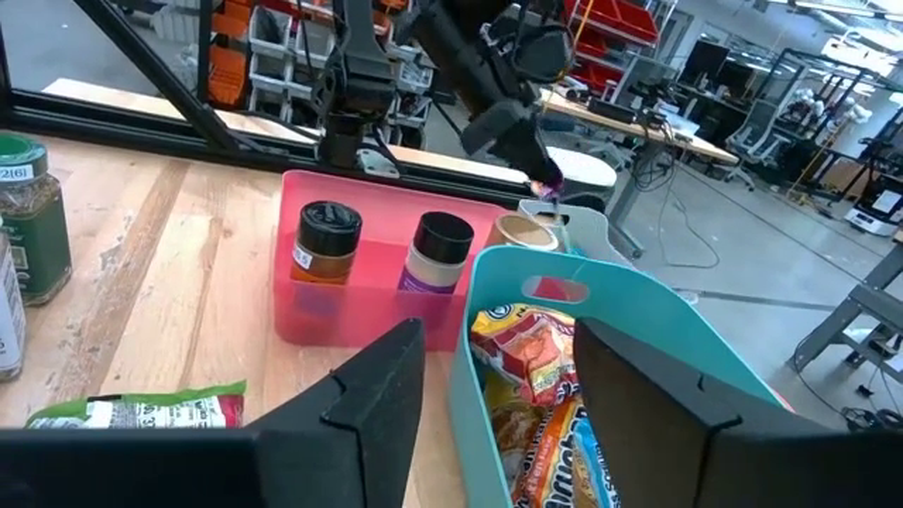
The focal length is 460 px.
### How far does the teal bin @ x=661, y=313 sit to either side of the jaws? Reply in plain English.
Best guess: 15.6 centimetres to the right.

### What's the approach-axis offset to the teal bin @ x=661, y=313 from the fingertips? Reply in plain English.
23.2 centimetres ahead.

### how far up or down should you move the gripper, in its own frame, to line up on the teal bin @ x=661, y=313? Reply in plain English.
The gripper should go 11.7 centimetres down.

